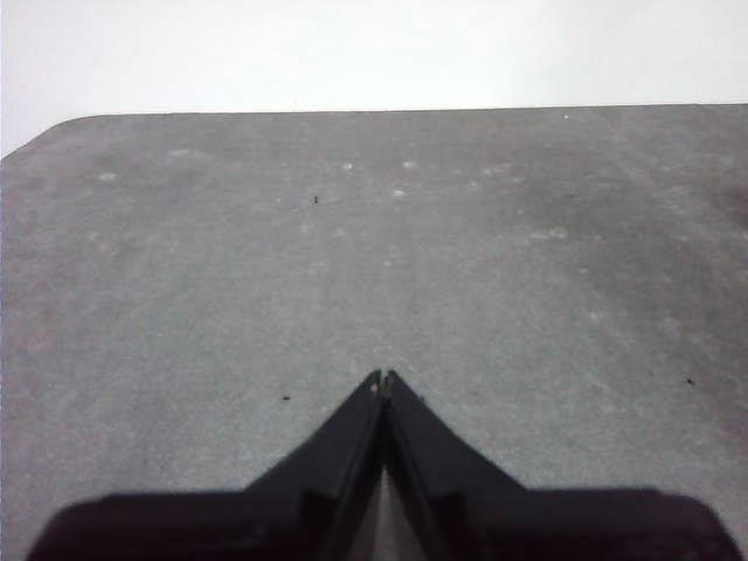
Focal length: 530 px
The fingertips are 11 cm off the table.
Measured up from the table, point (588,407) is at 0 cm.
